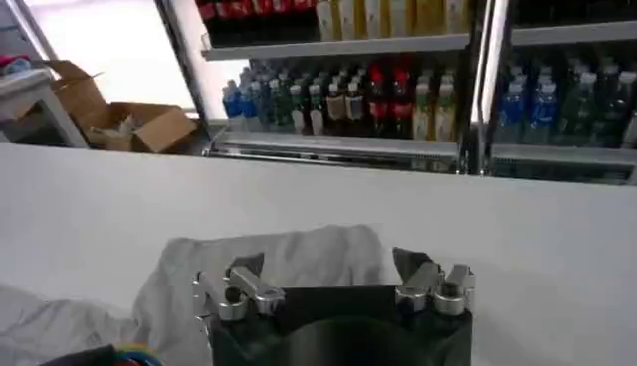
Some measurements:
[request] I need to know: is the sleeve at pixel [289, 261] nearer the camera than pixel [394, 85] is? (Y/N)
[reply] Y
[request] Pixel [513, 69] — depth? Reply in plain English.
[reply] The camera is 0.972 metres from pixel [513, 69].
[request] Please verify whether the lens is less than 0.4 metres from pixel [472, 122]. (Y/N)
[reply] N
[request] Is it the case that pixel [18, 183] is closer to the camera than pixel [184, 233]? (Y/N)
[reply] N
